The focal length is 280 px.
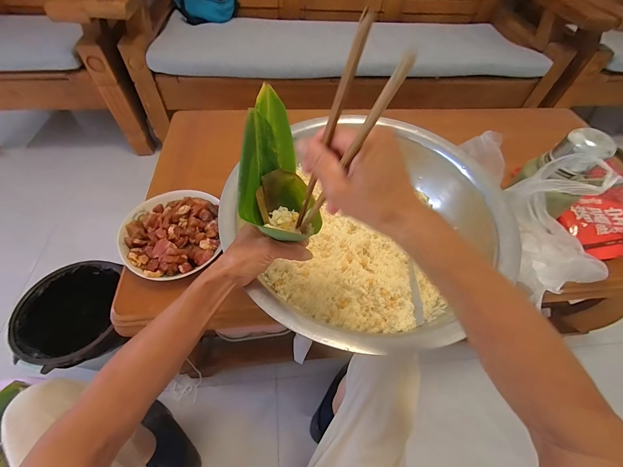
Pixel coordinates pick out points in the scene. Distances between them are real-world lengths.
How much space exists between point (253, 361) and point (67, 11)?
1.170m

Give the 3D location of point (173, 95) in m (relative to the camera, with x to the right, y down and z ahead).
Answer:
(-0.524, -0.524, 1.069)

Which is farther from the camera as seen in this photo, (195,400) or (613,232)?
(195,400)

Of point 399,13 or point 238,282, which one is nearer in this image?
point 238,282

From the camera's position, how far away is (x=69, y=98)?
1.070 m

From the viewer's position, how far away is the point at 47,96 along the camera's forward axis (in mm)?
1053

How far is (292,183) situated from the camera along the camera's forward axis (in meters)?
0.316

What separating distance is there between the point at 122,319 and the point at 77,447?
22.9cm

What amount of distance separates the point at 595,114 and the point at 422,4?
50.26 inches

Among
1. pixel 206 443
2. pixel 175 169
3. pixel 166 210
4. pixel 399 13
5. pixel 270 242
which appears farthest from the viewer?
pixel 399 13

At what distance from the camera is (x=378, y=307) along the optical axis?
0.394 m

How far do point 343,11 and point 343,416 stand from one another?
1.600m

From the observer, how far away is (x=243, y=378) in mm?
784

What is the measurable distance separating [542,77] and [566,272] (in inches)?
44.09

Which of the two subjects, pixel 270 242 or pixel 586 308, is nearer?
pixel 270 242

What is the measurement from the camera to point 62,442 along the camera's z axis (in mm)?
228

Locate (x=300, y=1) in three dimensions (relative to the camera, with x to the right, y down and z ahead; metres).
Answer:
(-0.050, -1.044, 1.263)

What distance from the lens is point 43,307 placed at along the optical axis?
63.8cm

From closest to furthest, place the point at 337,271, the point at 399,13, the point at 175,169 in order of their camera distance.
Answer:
1. the point at 337,271
2. the point at 175,169
3. the point at 399,13

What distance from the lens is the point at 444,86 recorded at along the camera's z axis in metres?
1.147

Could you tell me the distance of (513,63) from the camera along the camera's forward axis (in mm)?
1055

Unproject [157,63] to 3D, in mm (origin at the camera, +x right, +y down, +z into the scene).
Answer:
(-541, -596, 986)

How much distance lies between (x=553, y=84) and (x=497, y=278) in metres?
1.434
